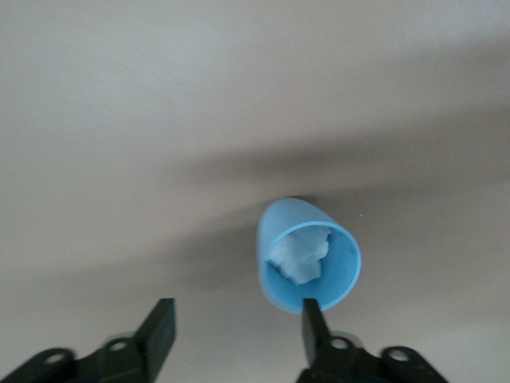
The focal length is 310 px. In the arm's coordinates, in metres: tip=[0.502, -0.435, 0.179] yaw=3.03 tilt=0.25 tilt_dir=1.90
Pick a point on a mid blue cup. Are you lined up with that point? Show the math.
Mid blue cup: pixel (289, 215)
Spot straight below the gripper: (229, 203)
Error right in the image ~ 0.051 m
Error up in the image ~ 0.011 m, ignoring height (the point only appears below the landing spot because of the viewpoint)
Image right, in the arm's axes = (cos(yaw), sin(yaw)) = (cos(3.03), sin(3.03)) = (-0.994, 0.111)
Image up, in the arm's axes = (-sin(yaw), cos(yaw)) = (-0.111, -0.994)
Move = error right * image right + error up * image up = 0.051 * (-0.994, 0.111) + 0.011 * (-0.111, -0.994) = (-0.052, -0.005) m
Target = tip + move = (0.502, -0.435) + (-0.052, -0.005) = (0.450, -0.440) m
Length of the move = sqrt((-0.052)**2 + (-0.005)**2) = 0.052 m
Lined up (within 0.02 m)? 0.052 >= 0.02, so no
